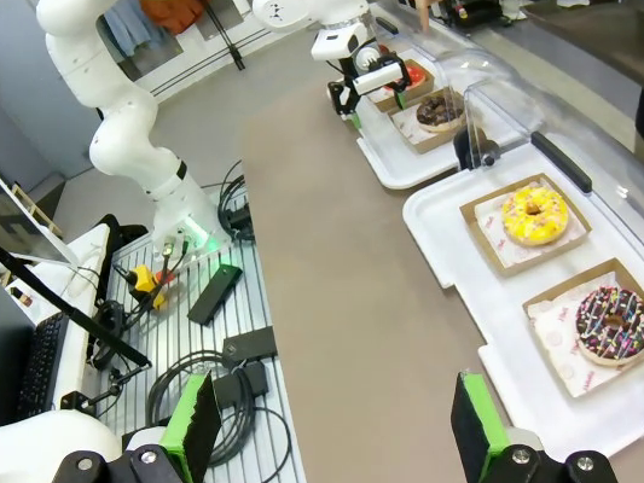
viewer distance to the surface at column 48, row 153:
399.4 cm
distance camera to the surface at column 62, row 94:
360.6 cm
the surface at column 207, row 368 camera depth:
79.4 cm
